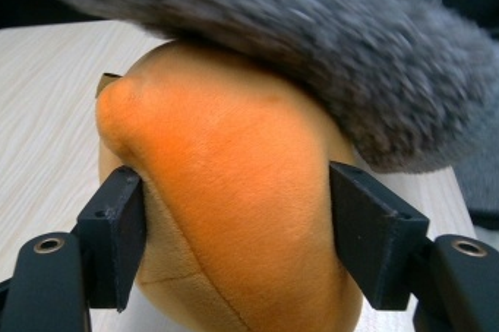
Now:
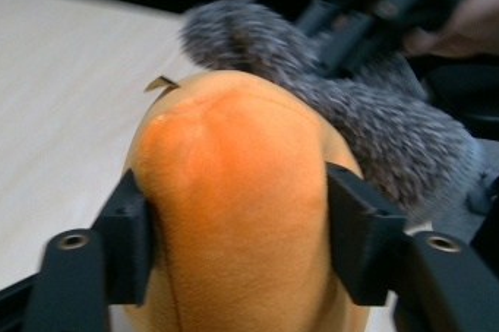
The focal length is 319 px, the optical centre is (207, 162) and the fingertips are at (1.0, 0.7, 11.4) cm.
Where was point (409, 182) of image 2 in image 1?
[404, 133]
